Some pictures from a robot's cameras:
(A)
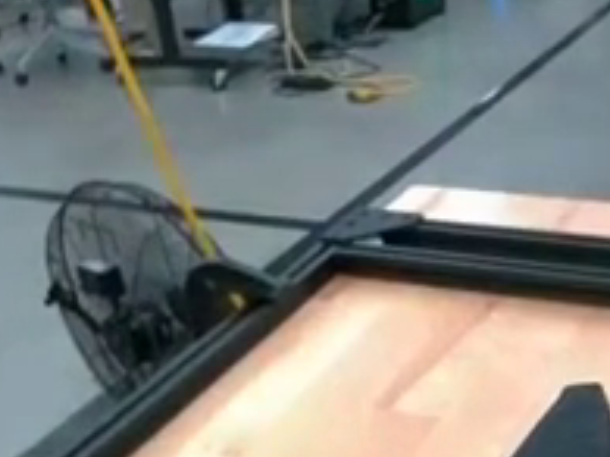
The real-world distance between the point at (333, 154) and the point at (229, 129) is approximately 61 centimeters.
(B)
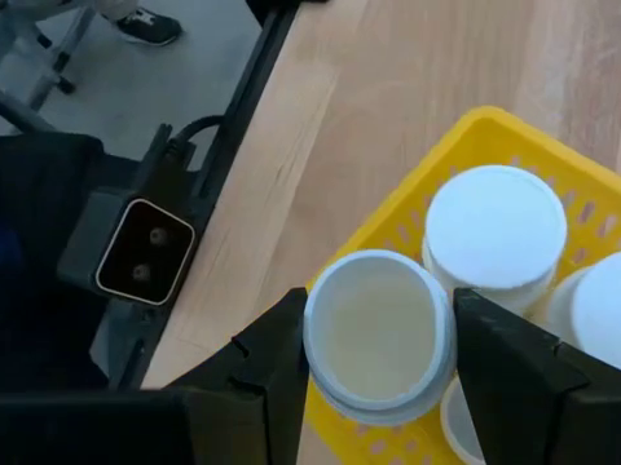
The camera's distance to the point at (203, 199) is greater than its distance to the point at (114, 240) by 5 centimeters.
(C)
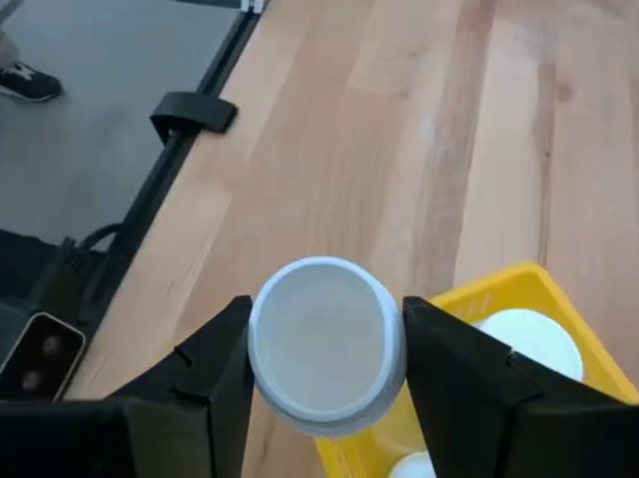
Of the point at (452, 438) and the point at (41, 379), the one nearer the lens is the point at (452, 438).
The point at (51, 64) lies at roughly 146 centimeters from the camera.
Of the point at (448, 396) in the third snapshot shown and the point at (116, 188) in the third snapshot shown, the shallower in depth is the point at (448, 396) in the third snapshot shown.
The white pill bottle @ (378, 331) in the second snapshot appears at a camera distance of 9 centimeters.
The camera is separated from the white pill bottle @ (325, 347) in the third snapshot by 9 centimeters.
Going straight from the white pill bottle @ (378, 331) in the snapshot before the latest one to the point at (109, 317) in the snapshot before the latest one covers 19 centimeters.
